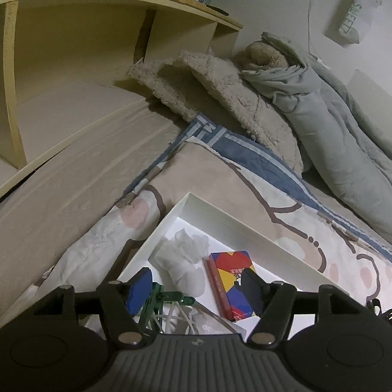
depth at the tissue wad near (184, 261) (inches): 9.4
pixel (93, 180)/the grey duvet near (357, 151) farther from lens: grey duvet near (357, 151)
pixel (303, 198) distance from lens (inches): 18.1
